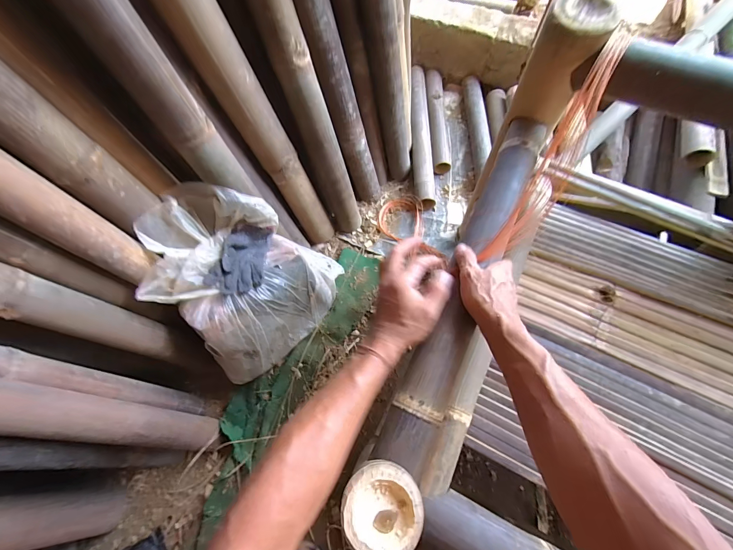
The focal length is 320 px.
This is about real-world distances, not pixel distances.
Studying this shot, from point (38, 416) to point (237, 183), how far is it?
458 mm

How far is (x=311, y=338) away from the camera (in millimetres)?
813

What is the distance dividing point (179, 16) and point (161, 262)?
0.389 meters

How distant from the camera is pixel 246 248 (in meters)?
0.703

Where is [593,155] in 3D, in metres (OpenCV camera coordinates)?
(0.668, -0.351, 0.943)

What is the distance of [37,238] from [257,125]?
0.390m

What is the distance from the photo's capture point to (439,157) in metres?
1.034

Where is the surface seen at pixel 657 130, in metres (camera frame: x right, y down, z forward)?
(0.803, -0.397, 0.884)

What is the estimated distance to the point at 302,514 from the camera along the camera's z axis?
0.901 ft

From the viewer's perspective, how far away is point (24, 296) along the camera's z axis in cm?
45.4

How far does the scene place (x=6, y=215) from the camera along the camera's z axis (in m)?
0.423

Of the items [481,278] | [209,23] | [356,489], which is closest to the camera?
[356,489]

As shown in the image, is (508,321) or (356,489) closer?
(356,489)

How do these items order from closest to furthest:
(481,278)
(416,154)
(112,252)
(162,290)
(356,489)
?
(356,489)
(481,278)
(112,252)
(162,290)
(416,154)

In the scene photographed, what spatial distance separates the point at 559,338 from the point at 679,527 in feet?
1.098

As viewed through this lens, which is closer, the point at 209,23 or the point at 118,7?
the point at 118,7

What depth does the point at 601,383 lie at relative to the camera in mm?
487

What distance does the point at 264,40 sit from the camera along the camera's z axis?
1.825ft

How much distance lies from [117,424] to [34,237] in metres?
0.318

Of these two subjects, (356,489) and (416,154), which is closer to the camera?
(356,489)

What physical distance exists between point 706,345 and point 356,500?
0.573m

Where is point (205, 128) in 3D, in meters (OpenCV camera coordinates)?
(-0.267, -0.243, 0.532)

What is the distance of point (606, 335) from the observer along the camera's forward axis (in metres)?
0.514
